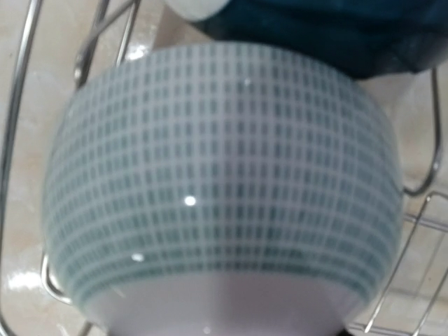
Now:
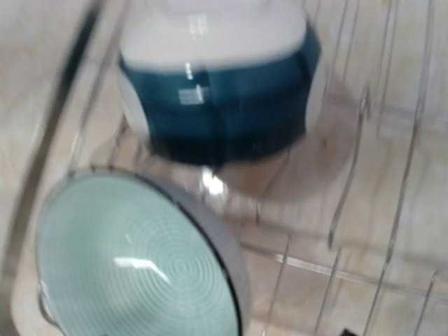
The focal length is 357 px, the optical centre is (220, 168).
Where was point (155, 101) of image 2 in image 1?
out of view
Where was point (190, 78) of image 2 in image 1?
out of view
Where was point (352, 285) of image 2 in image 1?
[413, 226]
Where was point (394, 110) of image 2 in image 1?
out of view
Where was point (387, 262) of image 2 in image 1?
out of view
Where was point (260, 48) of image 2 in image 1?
out of view
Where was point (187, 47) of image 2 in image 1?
out of view
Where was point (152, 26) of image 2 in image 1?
out of view
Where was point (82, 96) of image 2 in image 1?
out of view
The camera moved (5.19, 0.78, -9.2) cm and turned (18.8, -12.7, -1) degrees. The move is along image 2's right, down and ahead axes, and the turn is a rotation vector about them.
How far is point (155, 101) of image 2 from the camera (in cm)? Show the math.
Match in image 1: out of view, so can't triangulate
Depth by eye: about 15.3 cm
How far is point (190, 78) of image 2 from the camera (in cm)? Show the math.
Match in image 1: out of view, so can't triangulate
Depth by eye: about 14.3 cm
